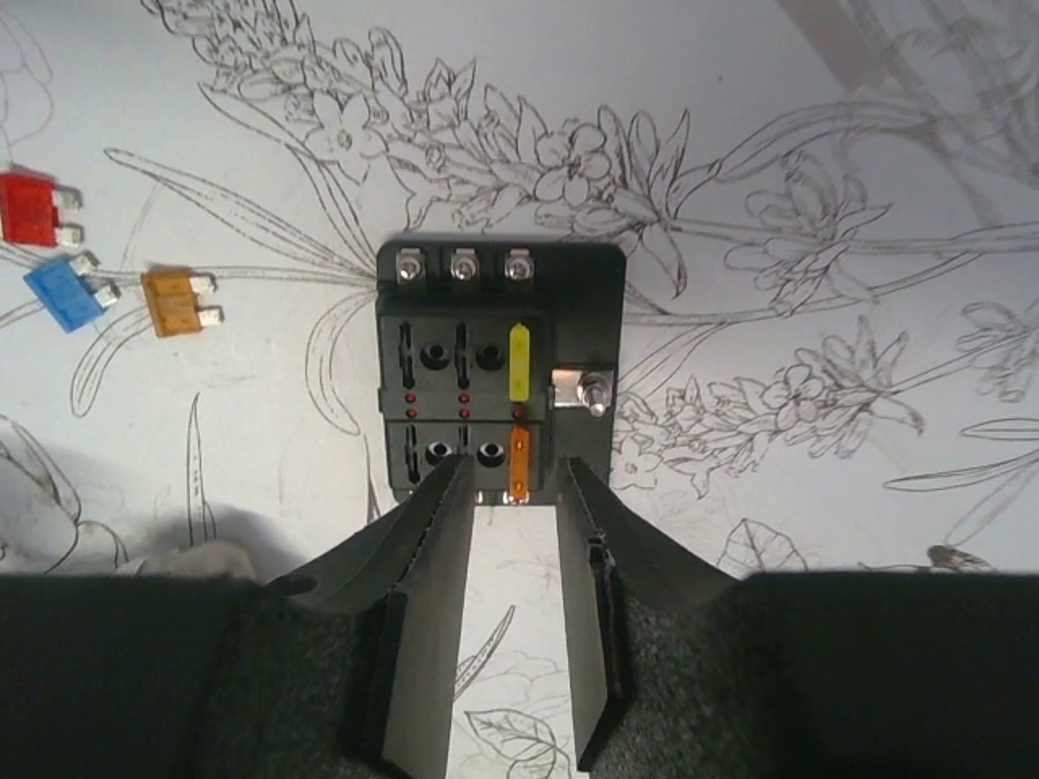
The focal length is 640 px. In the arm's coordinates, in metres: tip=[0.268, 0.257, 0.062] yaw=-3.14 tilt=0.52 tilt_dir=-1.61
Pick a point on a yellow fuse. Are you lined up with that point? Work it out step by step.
Yellow fuse: pixel (517, 336)
Spot straight below the gripper: (502, 414)
Gap right in the picture ≈ 0.004 m
Gap up in the picture ≈ 0.025 m
Picture right, in the arm's axes = (cos(yaw), sin(yaw)) = (cos(-3.14), sin(-3.14)) = (-1.000, -0.002)
Picture up, in the arm's axes = (-sin(yaw), cos(yaw)) = (0.002, -1.000)
Move = gap right · picture right + gap up · picture up = 0.004 · (-1.000, -0.002) + 0.025 · (0.002, -1.000) = (-0.004, -0.025) m
Goal = tip + move = (0.268, 0.257) + (-0.004, -0.025) = (0.264, 0.232) m
Distance to move = √((-0.004)² + (-0.025)²) = 0.025 m
Lined up (within 0.02 m)? 0.025 ≥ 0.02, so no
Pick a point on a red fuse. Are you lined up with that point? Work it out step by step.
Red fuse: pixel (34, 203)
Spot straight below the gripper: (502, 414)
Gap right in the picture ≈ -0.127 m
Gap up in the picture ≈ 0.058 m
Picture right, in the arm's axes = (cos(yaw), sin(yaw)) = (cos(-3.14), sin(-3.14)) = (-1.000, -0.002)
Picture up, in the arm's axes = (-sin(yaw), cos(yaw)) = (0.002, -1.000)
Move = gap right · picture right + gap up · picture up = -0.127 · (-1.000, -0.002) + 0.058 · (0.002, -1.000) = (0.127, -0.058) m
Goal = tip + move = (0.268, 0.257) + (0.127, -0.058) = (0.395, 0.199) m
Distance to move = √(0.127² + (-0.058)²) = 0.140 m
Lined up (within 0.02 m)? 0.140 ≥ 0.02, so no
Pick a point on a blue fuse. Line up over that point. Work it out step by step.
Blue fuse: pixel (59, 283)
Spot straight below the gripper: (502, 414)
Gap right in the picture ≈ -0.127 m
Gap up in the picture ≈ 0.036 m
Picture right, in the arm's axes = (cos(yaw), sin(yaw)) = (cos(-3.14), sin(-3.14)) = (-1.000, -0.002)
Picture up, in the arm's axes = (-sin(yaw), cos(yaw)) = (0.002, -1.000)
Move = gap right · picture right + gap up · picture up = -0.127 · (-1.000, -0.002) + 0.036 · (0.002, -1.000) = (0.127, -0.036) m
Goal = tip + move = (0.268, 0.257) + (0.127, -0.036) = (0.395, 0.221) m
Distance to move = √(0.127² + (-0.036)²) = 0.132 m
Lined up before moving (within 0.02 m)? 0.132 ≥ 0.02, so no
